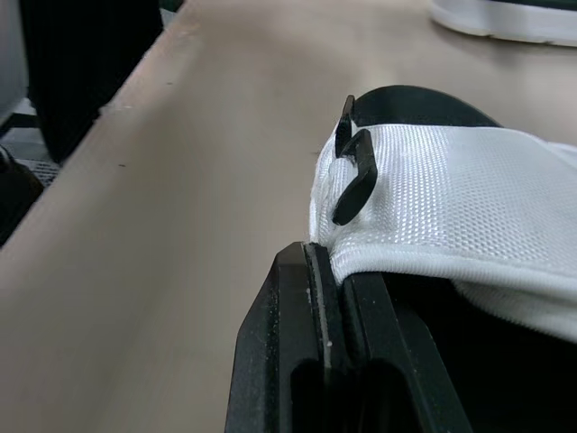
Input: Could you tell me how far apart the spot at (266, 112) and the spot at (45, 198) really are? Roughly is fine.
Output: Approximately 12 cm
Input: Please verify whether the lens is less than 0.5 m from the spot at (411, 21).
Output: Yep
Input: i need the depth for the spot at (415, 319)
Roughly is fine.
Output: Approximately 6 cm
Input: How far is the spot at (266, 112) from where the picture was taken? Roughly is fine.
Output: Approximately 21 cm
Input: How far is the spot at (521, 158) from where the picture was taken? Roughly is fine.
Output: Approximately 10 cm
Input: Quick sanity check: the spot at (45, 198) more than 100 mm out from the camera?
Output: Yep
